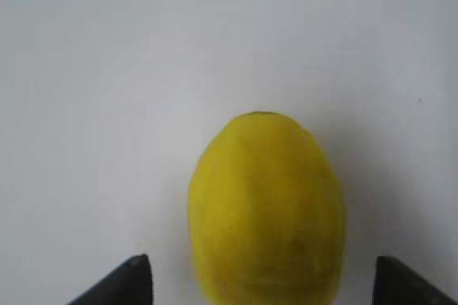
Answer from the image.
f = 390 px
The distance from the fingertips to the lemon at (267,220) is 0.028 m.
